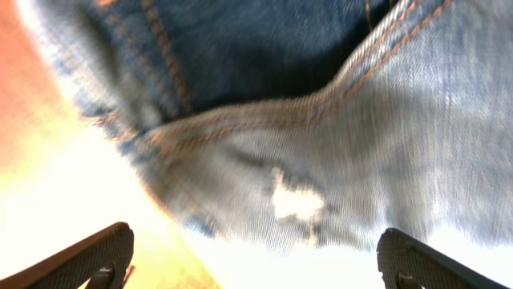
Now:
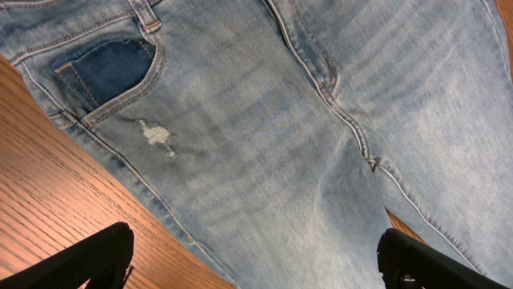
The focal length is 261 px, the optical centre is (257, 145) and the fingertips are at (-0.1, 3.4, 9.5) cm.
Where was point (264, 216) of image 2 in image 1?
out of view
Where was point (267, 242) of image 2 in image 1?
out of view
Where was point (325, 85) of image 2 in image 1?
out of view
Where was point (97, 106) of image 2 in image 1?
[189, 113]
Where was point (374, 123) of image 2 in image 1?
out of view
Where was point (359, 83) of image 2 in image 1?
out of view
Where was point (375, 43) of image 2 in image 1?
out of view
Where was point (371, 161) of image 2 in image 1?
out of view
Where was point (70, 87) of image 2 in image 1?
[134, 52]
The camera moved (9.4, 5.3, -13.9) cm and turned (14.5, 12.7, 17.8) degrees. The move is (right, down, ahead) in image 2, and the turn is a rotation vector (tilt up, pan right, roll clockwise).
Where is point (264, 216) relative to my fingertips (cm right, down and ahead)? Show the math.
Match in image 1: out of view, so can't triangulate
Depth by eye ≈ 28.0 cm
Right of the camera = (x - centre x) * depth / focal length = (264 - 257) * 28.0 / 261 = 0.8 cm
Down from the camera = (y - centre y) * depth / focal length = (216 - 145) * 28.0 / 261 = 7.6 cm
From the fingertips = (right, down, depth) - fingertips = (0.8, 7.6, 28.0) - (-0.1, 3.4, 9.5) = (0.9, 4.2, 18.5) cm
Between the fingers? no
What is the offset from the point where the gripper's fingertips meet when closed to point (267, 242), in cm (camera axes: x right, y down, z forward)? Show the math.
Match in image 1: out of view, so can't triangulate
Depth by eye ≈ 28.7 cm
Right of the camera = (x - centre x) * depth / focal length = (267 - 257) * 28.7 / 261 = 1.1 cm
Down from the camera = (y - centre y) * depth / focal length = (242 - 145) * 28.7 / 261 = 10.7 cm
From the fingertips = (right, down, depth) - fingertips = (1.1, 10.7, 28.7) - (-0.1, 3.4, 9.5) = (1.2, 7.3, 19.2) cm
Between the fingers? no
